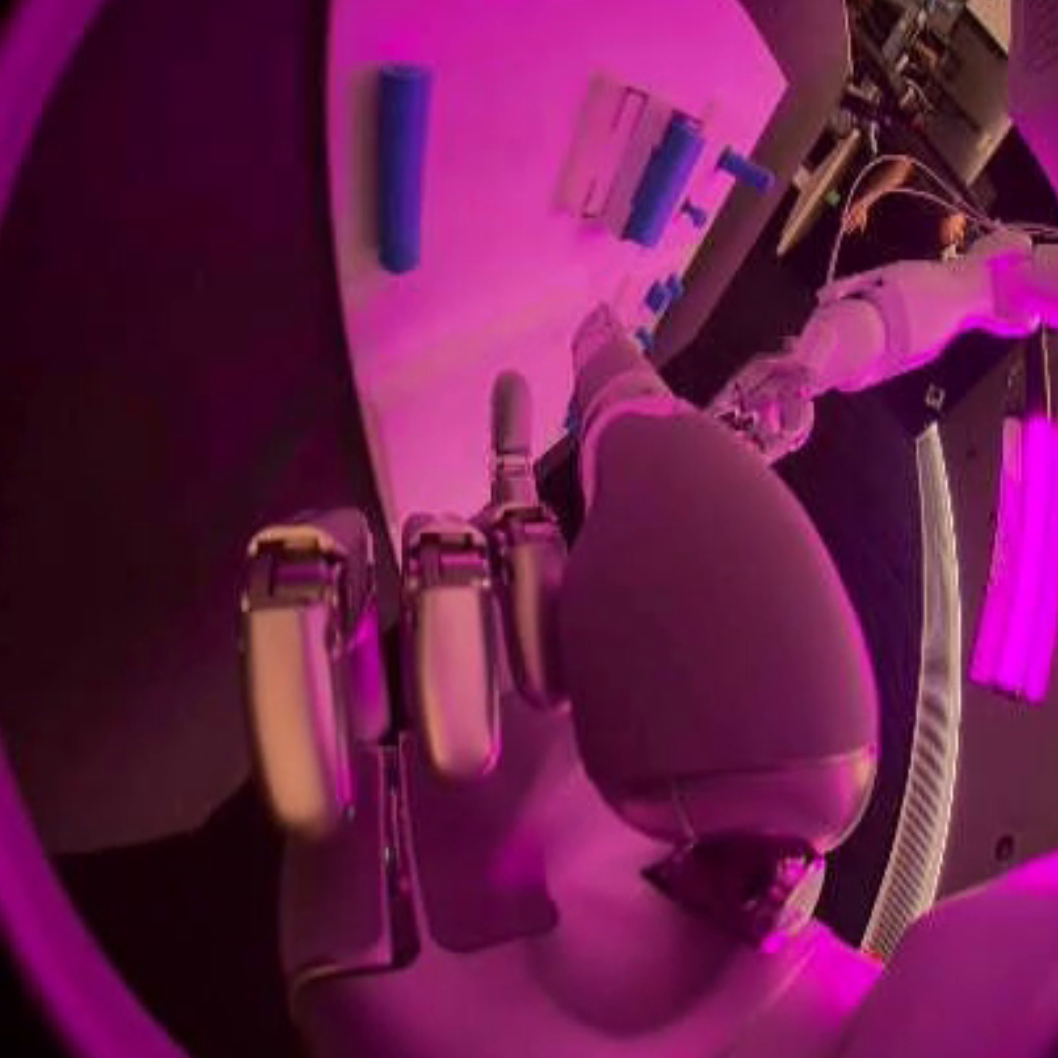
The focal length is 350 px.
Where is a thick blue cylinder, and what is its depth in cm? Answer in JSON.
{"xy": [660, 190], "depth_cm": 16.1}
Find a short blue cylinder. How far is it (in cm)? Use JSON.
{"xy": [746, 171], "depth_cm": 22.4}
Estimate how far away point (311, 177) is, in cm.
6.8
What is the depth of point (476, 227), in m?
0.126
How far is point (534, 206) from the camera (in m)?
0.142
